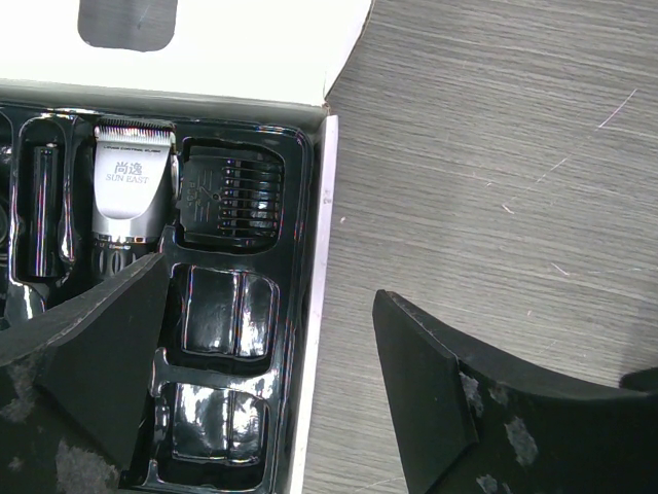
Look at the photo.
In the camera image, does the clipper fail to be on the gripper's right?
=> yes
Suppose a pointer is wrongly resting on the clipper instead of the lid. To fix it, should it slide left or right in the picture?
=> right
